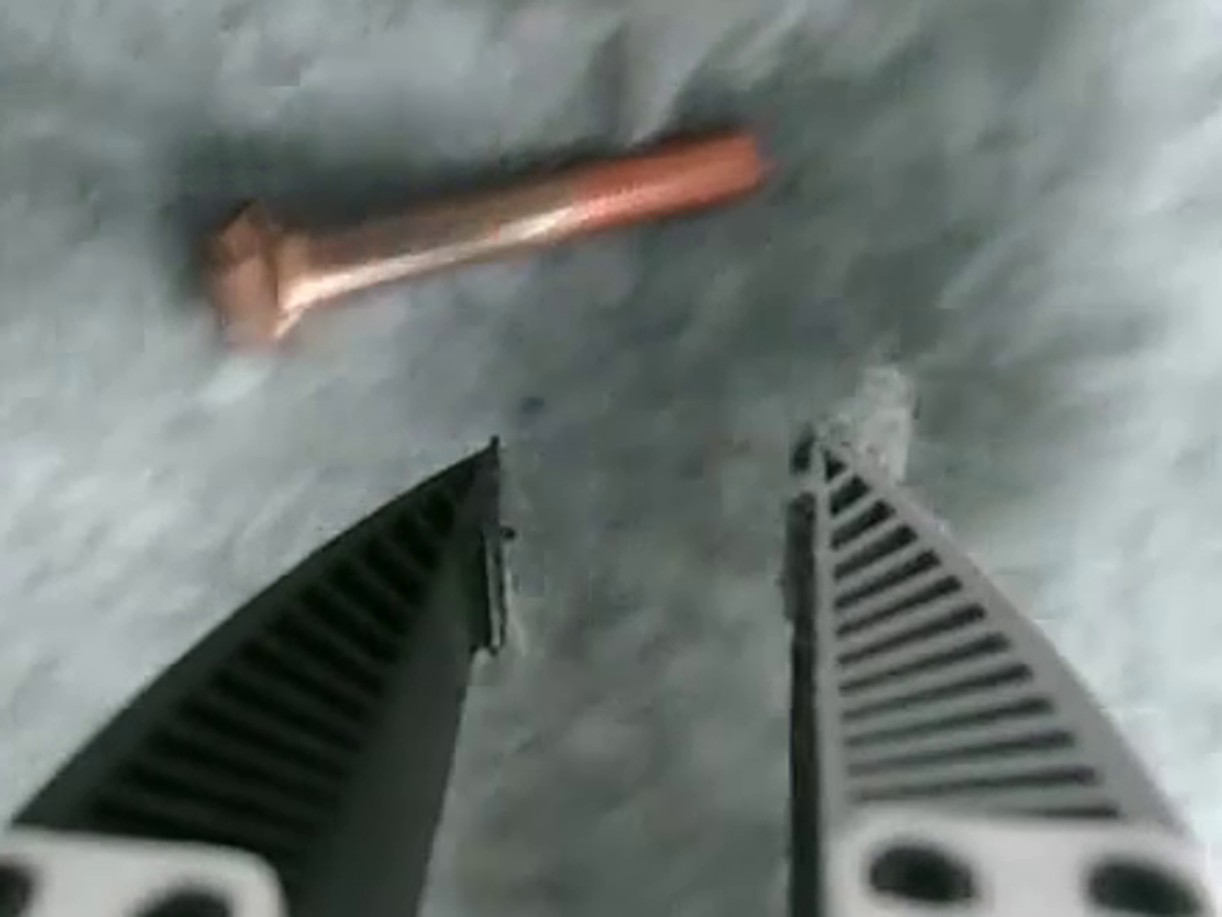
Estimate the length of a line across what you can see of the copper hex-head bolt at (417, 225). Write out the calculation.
True span ≈ 7.2 cm
Edge pixels: (206, 292), (725, 128)
Span in the image = √((725 - 206)² + (292 - 128)²) = 544 px
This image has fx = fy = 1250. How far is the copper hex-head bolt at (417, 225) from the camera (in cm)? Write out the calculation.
Distance = focal length · true span / span in the image = 1250 · 7.2 / 544 = 16.5 cm
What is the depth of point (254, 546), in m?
0.16
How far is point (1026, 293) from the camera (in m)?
0.19
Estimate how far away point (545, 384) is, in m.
0.17
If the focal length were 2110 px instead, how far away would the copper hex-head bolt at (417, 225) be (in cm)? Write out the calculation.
Distance = focal length · true span / span in the image = 2110 · 7.2 / 544 = 27.9 cm
